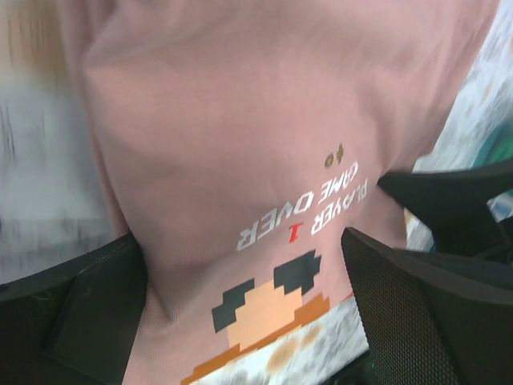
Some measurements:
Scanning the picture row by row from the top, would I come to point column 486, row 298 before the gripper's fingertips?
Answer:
no
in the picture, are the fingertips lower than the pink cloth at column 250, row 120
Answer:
yes
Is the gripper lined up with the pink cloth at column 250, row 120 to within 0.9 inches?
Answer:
no
